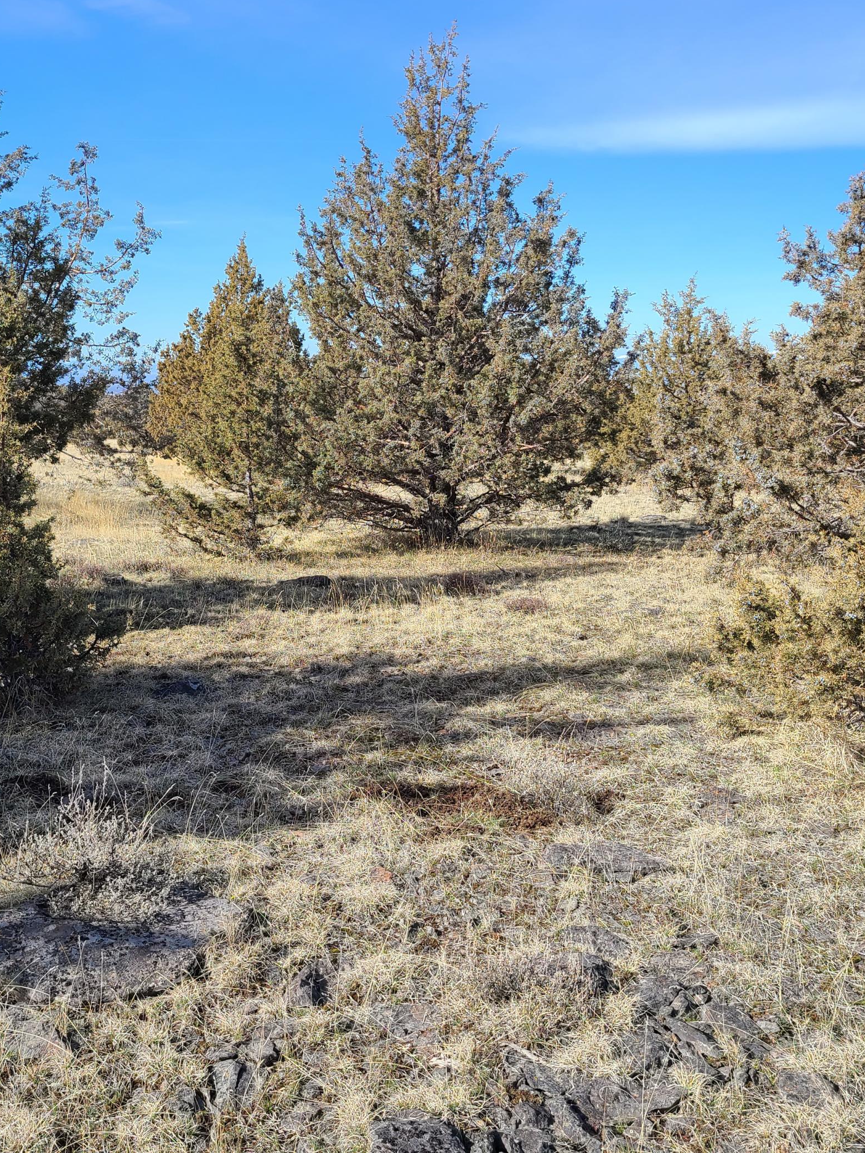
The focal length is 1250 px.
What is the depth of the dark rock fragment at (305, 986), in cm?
326.3
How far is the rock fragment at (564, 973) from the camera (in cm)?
336.4
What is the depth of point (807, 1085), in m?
2.79
